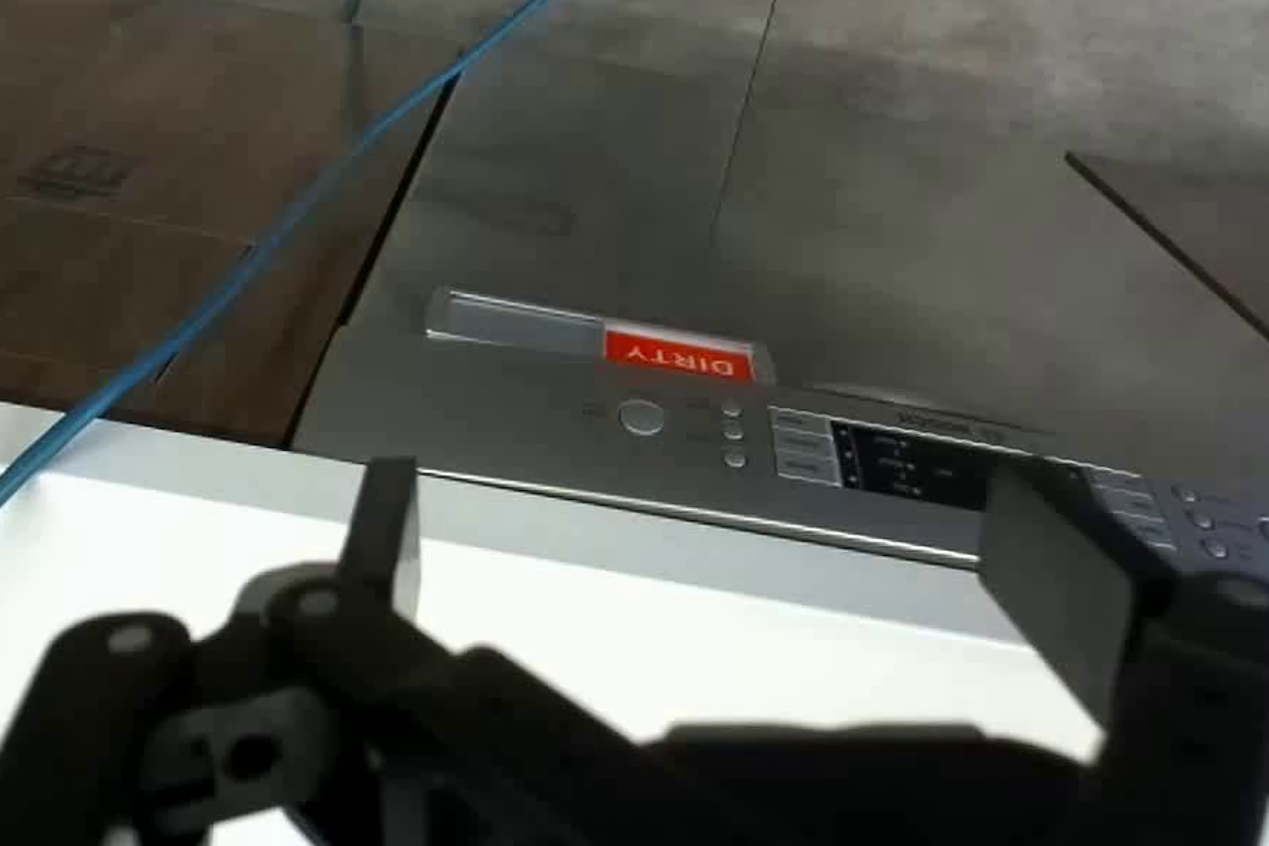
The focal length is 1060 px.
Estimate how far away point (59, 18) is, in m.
0.96
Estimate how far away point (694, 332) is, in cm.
58.2
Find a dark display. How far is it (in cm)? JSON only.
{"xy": [896, 464], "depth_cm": 48.6}
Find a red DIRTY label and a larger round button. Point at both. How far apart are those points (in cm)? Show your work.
Red DIRTY label: pixel (639, 349), depth ~ 55.0 cm
Larger round button: pixel (639, 414), depth ~ 48.9 cm
Difference in the image plane ~ 3.2 cm
Depth difference = 55.0 - 48.9 = 6.1 cm
Distance = sqrt(difference in the image plane**2 + depth difference**2) = sqrt(3.2**2 + 6.1**2) = 6.9 cm
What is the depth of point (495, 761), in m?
0.08
